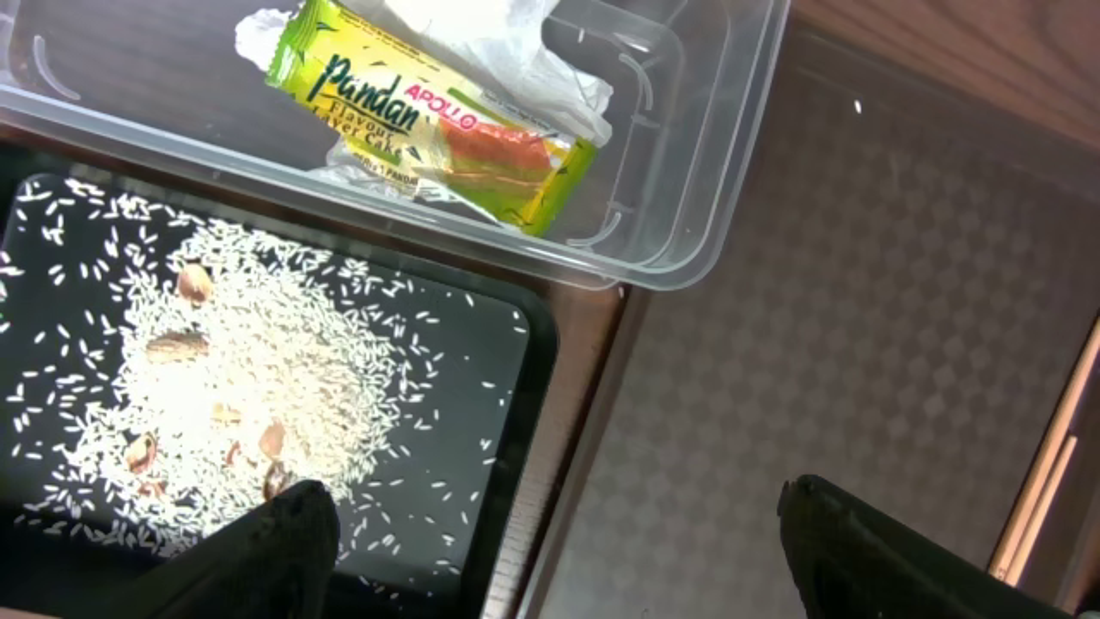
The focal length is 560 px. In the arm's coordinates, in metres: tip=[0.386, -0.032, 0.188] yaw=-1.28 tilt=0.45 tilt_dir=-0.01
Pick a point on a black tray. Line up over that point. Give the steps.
Black tray: pixel (499, 353)
Spot straight below the gripper: (498, 365)
Gap right in the picture ≈ 0.000 m
Gap up in the picture ≈ 0.006 m
Picture right, in the arm's axes = (cos(yaw), sin(yaw)) = (cos(-1.28), sin(-1.28)) = (0.287, -0.958)
Picture up, in the arm's axes = (-sin(yaw), cos(yaw)) = (0.958, 0.287)
Move = gap right × picture right + gap up × picture up = 0.000 × (0.287, -0.958) + 0.006 × (0.958, 0.287) = (0.006, 0.002) m
Target = tip + move = (0.386, -0.032) + (0.006, 0.002) = (0.392, -0.030) m
Distance to move = √(0.006² + 0.002²) = 0.006 m
Lined up already (within 0.02 m)? 0.006 < 0.02, so yes
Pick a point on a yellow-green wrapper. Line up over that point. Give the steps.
Yellow-green wrapper: pixel (425, 126)
Spot straight below the gripper: (498, 365)
Gap right in the picture ≈ -0.035 m
Gap up in the picture ≈ 0.110 m
Picture right, in the arm's axes = (cos(yaw), sin(yaw)) = (cos(-1.28), sin(-1.28)) = (0.287, -0.958)
Picture up, in the arm's axes = (-sin(yaw), cos(yaw)) = (0.958, 0.287)
Move = gap right × picture right + gap up × picture up = -0.035 × (0.287, -0.958) + 0.110 × (0.958, 0.287) = (0.095, 0.065) m
Target = tip + move = (0.386, -0.032) + (0.095, 0.065) = (0.481, 0.033) m
Distance to move = √(0.095² + 0.065²) = 0.115 m
Lined up already (within 0.02 m)? 0.115 ≥ 0.02, so no
